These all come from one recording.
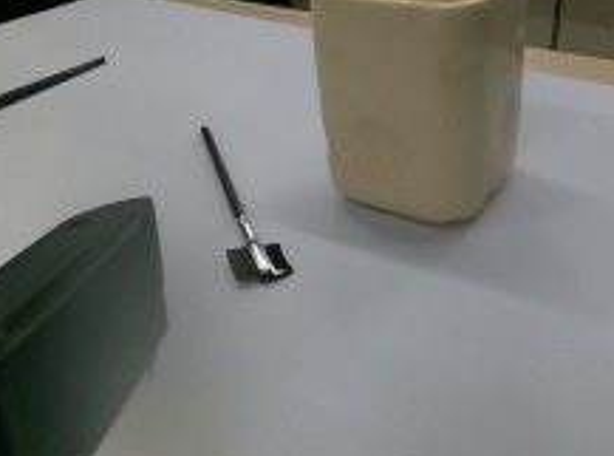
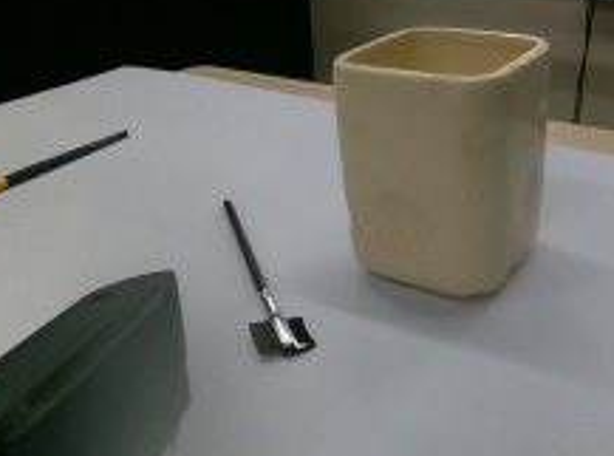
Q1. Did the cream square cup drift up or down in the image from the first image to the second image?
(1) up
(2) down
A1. (2)

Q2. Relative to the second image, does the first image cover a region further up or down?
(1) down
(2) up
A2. (1)

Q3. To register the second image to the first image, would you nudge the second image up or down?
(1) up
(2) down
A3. (1)

